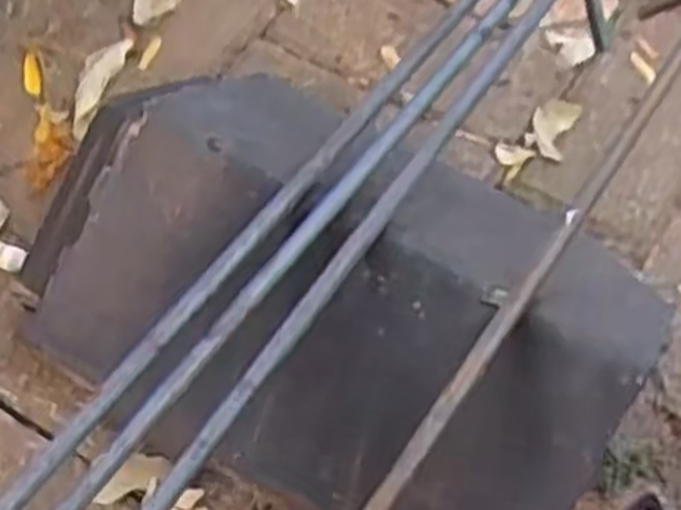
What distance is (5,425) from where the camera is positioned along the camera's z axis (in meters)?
0.556

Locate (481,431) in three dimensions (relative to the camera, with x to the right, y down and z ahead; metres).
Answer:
(0.066, 0.083, 0.480)

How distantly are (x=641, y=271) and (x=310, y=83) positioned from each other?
242 millimetres

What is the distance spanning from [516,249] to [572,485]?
0.121m

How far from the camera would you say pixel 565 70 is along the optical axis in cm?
72.2

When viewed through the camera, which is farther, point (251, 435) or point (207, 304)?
point (251, 435)

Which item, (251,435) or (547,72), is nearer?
(251,435)

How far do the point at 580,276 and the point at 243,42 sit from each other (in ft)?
0.950

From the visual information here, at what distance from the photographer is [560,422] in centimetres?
47.8

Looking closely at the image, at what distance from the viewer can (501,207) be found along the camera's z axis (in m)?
0.601

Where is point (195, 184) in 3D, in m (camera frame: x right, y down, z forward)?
(-0.074, -0.035, 0.524)

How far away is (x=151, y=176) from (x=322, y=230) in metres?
0.097

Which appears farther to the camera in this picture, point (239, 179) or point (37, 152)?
point (37, 152)

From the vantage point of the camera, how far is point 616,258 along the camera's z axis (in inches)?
24.74

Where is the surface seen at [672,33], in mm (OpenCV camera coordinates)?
(225, -150, 716)

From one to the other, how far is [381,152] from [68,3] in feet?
0.964

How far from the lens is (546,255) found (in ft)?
1.665

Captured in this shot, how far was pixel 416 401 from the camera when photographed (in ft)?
1.640

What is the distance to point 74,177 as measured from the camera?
0.558 meters

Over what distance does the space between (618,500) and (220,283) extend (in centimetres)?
25.3

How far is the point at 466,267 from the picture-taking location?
0.499 meters

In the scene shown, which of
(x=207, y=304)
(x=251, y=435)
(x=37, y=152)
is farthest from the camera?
(x=37, y=152)

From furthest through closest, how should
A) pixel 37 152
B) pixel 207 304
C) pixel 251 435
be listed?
1. pixel 37 152
2. pixel 251 435
3. pixel 207 304
